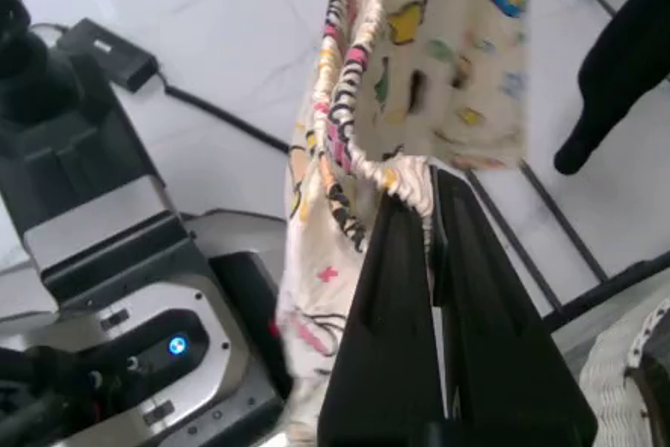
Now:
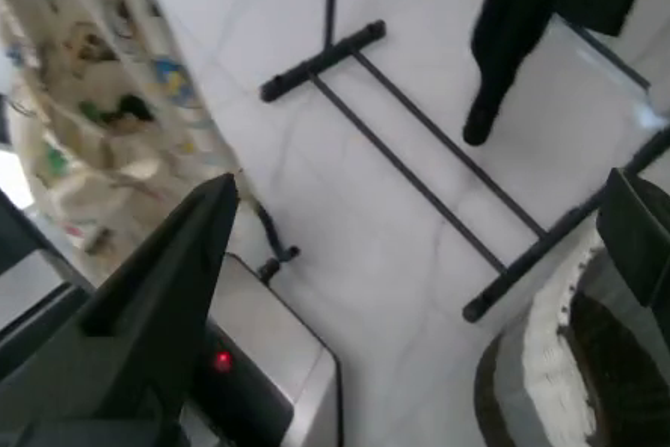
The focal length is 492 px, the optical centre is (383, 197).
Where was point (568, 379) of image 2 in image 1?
[627, 424]
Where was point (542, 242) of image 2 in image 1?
[605, 286]
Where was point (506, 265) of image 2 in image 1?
[562, 301]
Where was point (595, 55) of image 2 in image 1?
out of view
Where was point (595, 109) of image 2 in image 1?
out of view
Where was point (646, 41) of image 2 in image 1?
out of view
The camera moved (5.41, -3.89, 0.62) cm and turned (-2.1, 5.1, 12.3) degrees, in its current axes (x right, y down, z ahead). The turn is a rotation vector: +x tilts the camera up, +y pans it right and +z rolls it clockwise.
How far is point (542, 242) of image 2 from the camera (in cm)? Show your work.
In image 1: (605, 286)
Lens distortion: small
With the camera's turn undone = (605, 286) rotated by (2.1, -5.1, -12.3) degrees = (565, 222)
Parallax in x = 565 − 542 = 23 px
Pixels from centre = 565 − 383 = 182 px
Depth = (focal length × move right − pixels from centre × move ahead) ÷ parallax = (492 × 5.41 − 182 × 0.62) ÷ 23 = (2661.72 − 112.84) ÷ 23 = 2548.88 ÷ 23 = 110.8 cm
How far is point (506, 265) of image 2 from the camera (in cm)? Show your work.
In image 1: (562, 301)
Lens distortion: small
With the camera's turn undone = (562, 301) rotated by (2.1, -5.1, -12.3) degrees = (529, 245)
Parallax in x = 529 − 506 = 23 px
Pixels from centre = 529 − 383 = 146 px
Depth = (focal length × move right − pixels from centre × move ahead) ÷ parallax = (492 × 5.41 − 146 × 0.62) ÷ 23 = (2661.72 − 90.52) ÷ 23 = 2571.2 ÷ 23 = 111.8 cm
